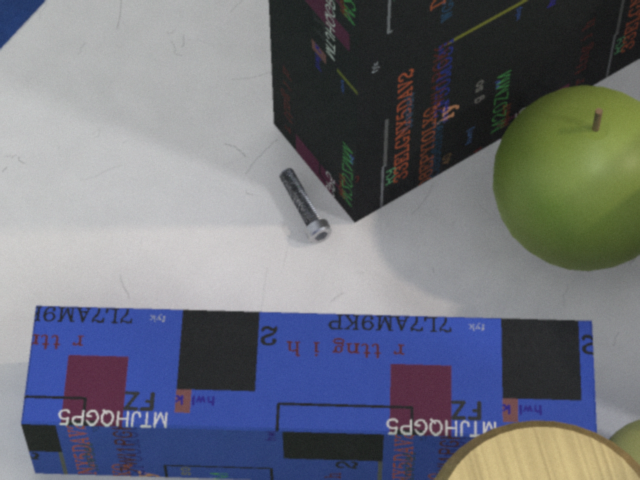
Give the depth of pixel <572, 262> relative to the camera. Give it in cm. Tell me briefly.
The image puts pixel <572, 262> at a depth of 68.4cm.
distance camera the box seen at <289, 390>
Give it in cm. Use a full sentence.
From the viewpoint of this photo, the box seen at <289, 390> is 64.3cm away.
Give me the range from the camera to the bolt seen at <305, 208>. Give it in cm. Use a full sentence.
In this image, the depth of the bolt seen at <305, 208> is roughly 71.8cm.
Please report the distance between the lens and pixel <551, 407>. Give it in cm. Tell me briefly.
The image puts pixel <551, 407> at a depth of 64.0cm.
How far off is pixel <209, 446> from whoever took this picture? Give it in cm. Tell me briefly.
Pixel <209, 446> lies at roughly 64.7cm from the camera.
